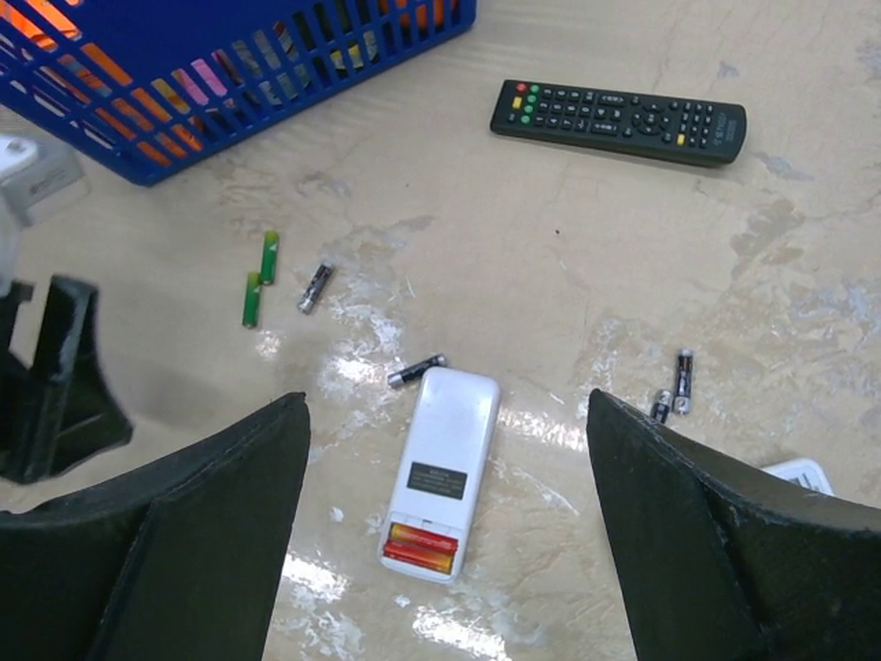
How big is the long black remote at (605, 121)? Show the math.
Actual size: about 18.3 cm
Opposite edges: (496, 109), (744, 138)
Apparent size = sqrt((744 - 496)^2 + (138 - 109)^2) = 250 px
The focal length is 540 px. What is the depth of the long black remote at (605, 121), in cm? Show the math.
Distance = focal length * actual size / apparent size = 540 * 18.3 / 250 = 39.5 cm
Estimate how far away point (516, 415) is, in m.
0.37
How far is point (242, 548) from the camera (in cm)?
10.2
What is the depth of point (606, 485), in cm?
12.8
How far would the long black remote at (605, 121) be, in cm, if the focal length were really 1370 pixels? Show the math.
Distance = focal length * actual size / apparent size = 1370 * 18.3 / 250 = 100.3 cm
